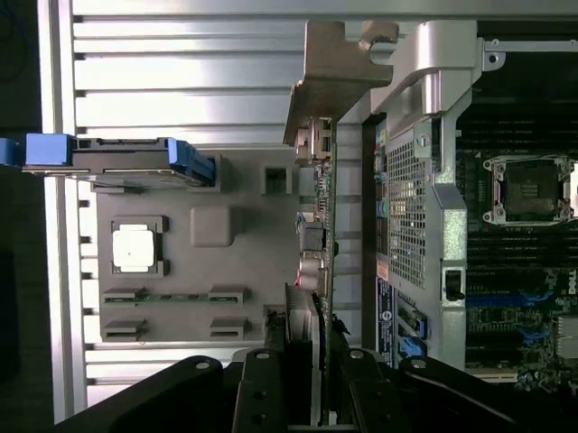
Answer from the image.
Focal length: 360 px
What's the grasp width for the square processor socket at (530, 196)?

Close to 8.1 cm.

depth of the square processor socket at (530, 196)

Somewhere near 37.4 cm.

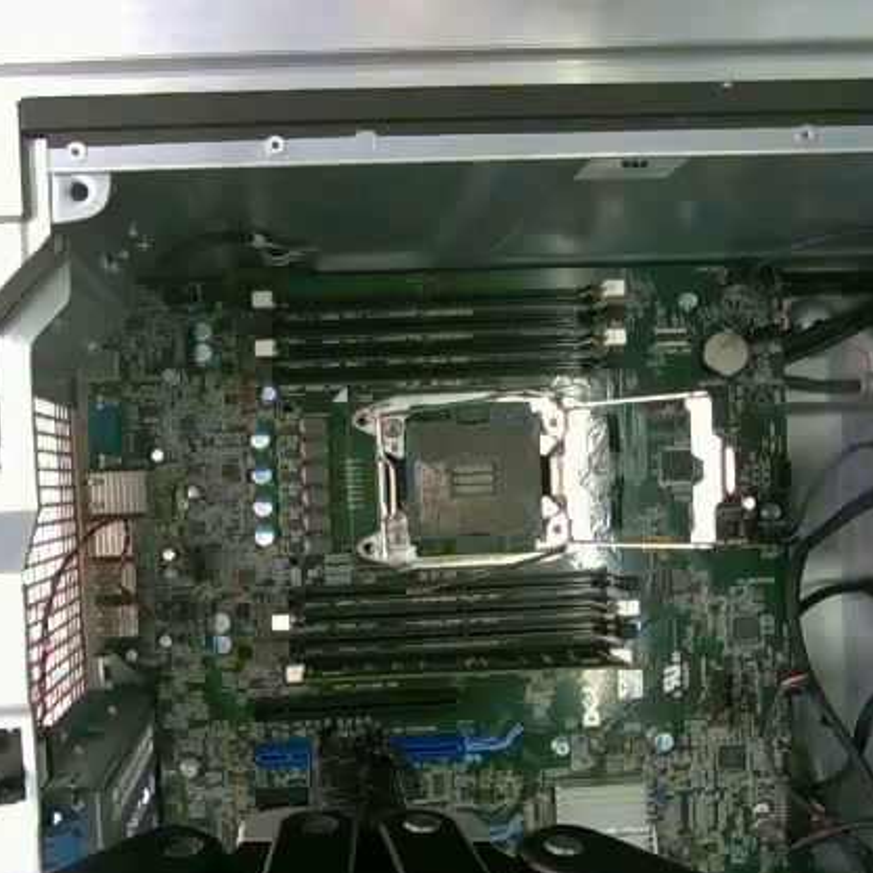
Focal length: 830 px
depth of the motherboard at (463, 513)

Somewhere near 35.8 cm.

